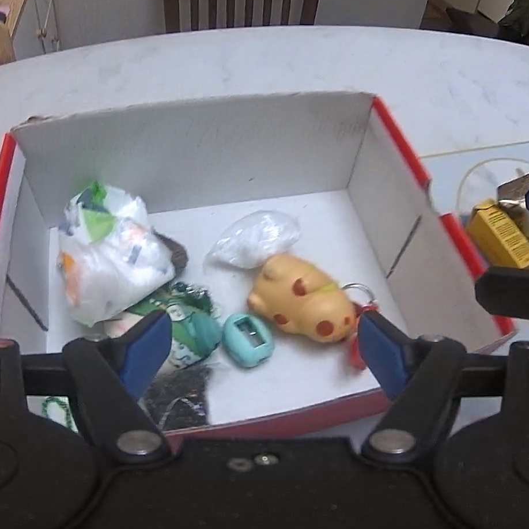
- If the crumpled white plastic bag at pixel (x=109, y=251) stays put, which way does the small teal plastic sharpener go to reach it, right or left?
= left
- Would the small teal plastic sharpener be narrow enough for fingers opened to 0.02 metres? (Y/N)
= N
